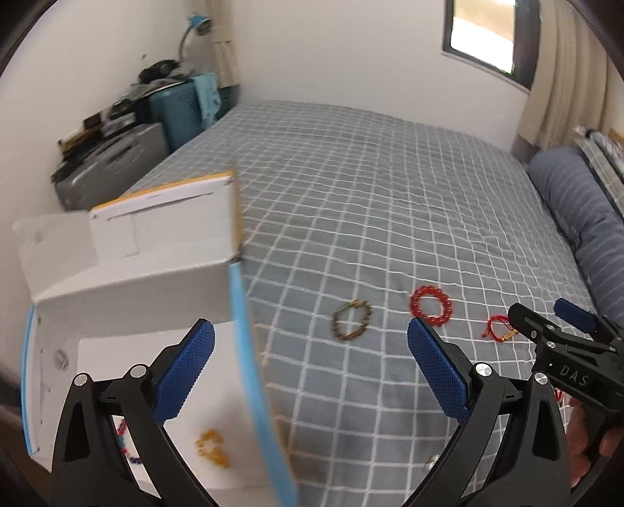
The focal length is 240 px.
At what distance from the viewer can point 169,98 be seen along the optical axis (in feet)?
2.117

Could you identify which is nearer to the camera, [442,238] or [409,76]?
[442,238]

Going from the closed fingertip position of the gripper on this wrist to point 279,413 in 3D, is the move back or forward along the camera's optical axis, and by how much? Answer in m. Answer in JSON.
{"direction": "forward", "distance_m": 0.096}

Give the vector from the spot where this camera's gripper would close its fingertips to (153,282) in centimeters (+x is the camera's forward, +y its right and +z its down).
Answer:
(7.7, -16.0, -0.7)

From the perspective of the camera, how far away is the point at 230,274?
0.688 feet

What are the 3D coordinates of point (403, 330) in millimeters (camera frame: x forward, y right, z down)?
(304, 129, 103)

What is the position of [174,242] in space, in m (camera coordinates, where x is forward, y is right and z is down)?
(0.404, -0.256, -0.026)

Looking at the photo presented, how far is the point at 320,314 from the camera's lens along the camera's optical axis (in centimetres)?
32.0

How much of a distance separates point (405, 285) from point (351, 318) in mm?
112

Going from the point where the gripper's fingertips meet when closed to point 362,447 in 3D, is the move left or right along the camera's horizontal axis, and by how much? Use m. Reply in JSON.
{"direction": "right", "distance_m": 0.059}

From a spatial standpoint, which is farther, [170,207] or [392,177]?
[392,177]

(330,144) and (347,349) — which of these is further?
(330,144)

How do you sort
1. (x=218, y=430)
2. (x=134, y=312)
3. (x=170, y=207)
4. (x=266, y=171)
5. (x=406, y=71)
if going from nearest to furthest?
(x=218, y=430) → (x=134, y=312) → (x=170, y=207) → (x=266, y=171) → (x=406, y=71)

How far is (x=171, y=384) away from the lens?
65 mm

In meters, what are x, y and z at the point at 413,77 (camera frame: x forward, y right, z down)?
(0.766, 0.459, -0.787)

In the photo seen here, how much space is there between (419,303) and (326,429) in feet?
0.745

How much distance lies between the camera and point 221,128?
84.9cm

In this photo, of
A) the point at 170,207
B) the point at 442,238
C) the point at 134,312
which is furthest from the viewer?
the point at 442,238

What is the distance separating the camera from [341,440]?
207mm

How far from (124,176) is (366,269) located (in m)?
0.791

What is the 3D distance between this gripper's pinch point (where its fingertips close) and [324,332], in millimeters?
184

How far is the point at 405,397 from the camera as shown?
0.790ft

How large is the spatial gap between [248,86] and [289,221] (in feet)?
3.245

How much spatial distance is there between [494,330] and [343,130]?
813mm

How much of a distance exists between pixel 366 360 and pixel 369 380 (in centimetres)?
2.6

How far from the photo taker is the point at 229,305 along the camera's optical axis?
0.271 meters

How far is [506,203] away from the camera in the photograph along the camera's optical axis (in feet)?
1.944
